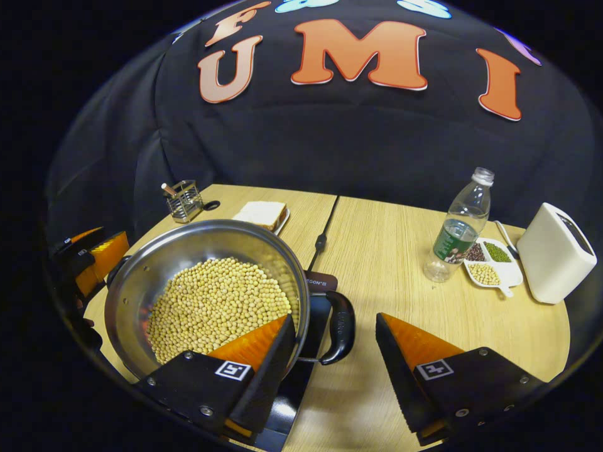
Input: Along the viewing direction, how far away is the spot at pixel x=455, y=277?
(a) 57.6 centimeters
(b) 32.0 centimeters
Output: (b)
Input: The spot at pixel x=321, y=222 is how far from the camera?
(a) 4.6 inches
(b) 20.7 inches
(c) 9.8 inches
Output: (b)
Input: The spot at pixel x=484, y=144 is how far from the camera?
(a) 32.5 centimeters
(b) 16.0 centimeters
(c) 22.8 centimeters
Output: (a)
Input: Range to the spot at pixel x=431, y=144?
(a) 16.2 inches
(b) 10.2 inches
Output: (a)
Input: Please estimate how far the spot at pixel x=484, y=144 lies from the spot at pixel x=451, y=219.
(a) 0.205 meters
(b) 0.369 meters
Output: (b)
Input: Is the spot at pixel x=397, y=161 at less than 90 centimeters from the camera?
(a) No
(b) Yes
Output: (b)
